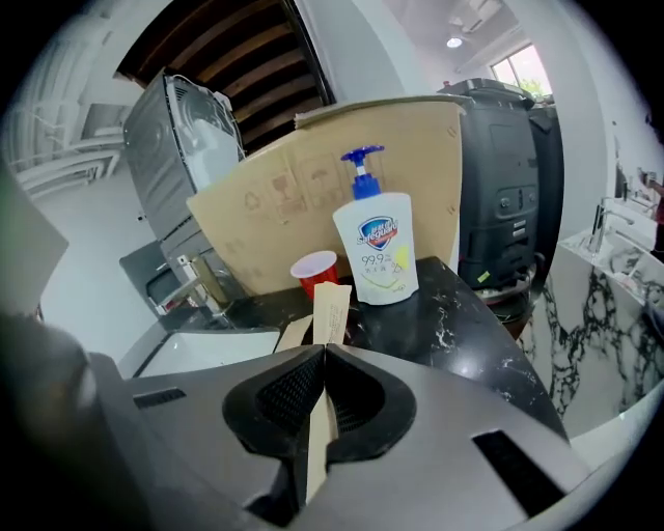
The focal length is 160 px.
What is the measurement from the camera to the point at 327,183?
0.206m

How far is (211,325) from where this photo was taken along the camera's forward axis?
311 millimetres

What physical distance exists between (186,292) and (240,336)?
0.156 m

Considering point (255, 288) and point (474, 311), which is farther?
point (255, 288)

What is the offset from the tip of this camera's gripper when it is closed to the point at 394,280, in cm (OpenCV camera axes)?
(8.6, -3.4, 8.0)

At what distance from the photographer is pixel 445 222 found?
8.88 inches

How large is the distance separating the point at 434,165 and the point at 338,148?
136 millimetres

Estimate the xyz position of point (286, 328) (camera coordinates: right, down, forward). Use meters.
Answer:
(-0.069, 0.098, 0.230)

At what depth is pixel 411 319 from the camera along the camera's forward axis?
7.01 inches

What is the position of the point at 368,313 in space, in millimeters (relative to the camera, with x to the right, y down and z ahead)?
(53, 67, 210)

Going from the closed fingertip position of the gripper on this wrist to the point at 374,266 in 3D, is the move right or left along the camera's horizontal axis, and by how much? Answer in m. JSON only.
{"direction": "right", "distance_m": 0.058}

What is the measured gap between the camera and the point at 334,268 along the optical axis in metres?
0.221

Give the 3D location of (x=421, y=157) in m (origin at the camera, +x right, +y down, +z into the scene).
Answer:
(0.124, -0.149, 0.172)

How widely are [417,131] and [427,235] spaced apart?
0.163m

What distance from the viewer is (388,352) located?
0.156 m

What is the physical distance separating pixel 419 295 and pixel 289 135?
283 mm

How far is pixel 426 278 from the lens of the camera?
0.224 metres

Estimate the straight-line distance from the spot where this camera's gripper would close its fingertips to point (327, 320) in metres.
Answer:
0.022

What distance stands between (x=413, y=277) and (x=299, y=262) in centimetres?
17.2

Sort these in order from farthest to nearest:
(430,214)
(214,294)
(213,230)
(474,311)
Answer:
1. (214,294)
2. (213,230)
3. (430,214)
4. (474,311)

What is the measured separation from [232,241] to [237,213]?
0.067 metres

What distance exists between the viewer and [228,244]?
0.291 meters

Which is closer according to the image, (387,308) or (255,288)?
(387,308)

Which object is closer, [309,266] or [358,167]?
[358,167]

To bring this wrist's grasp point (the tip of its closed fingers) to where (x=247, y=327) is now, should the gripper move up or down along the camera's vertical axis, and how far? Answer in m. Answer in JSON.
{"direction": "down", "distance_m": 0.066}

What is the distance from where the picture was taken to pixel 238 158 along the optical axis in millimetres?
686

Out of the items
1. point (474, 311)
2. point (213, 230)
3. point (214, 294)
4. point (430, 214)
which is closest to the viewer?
point (474, 311)
